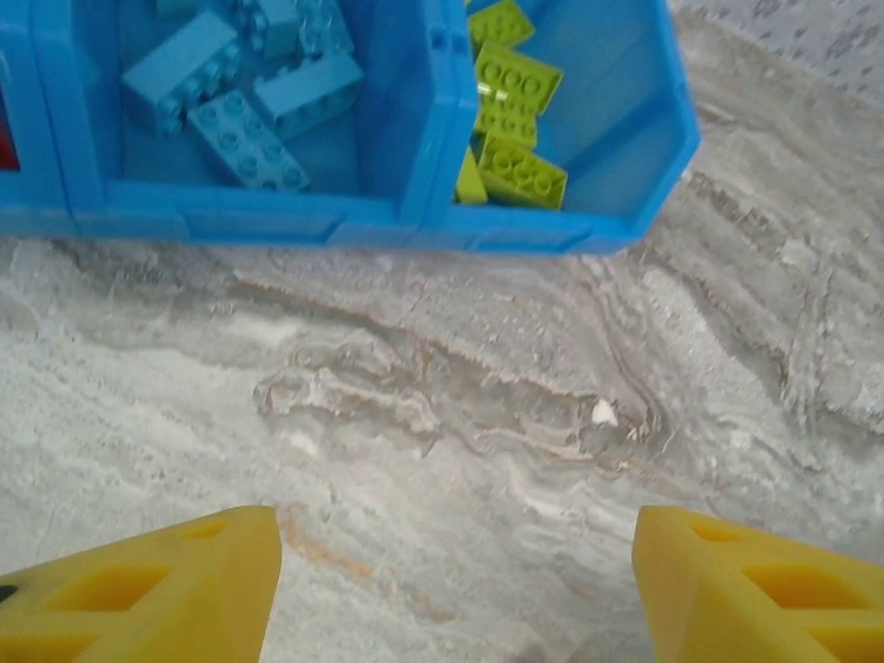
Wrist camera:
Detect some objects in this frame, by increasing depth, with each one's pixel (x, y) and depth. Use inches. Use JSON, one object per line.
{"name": "blue toy brick", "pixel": [196, 64], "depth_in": 10.7}
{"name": "blue toy brick", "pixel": [234, 133], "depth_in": 11.0}
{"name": "blue toy brick", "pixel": [292, 102], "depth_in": 11.4}
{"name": "blue toy brick", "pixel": [323, 29], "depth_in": 12.7}
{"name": "lime green toy brick", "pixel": [470, 189], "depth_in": 12.7}
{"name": "blue plastic bin", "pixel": [620, 120], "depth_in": 13.5}
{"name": "lime green toy brick", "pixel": [510, 173], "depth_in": 14.0}
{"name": "lime green toy brick", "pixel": [513, 120], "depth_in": 14.8}
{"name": "lime green toy brick", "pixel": [511, 75], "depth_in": 15.0}
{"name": "lime green toy brick", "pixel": [504, 24], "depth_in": 15.6}

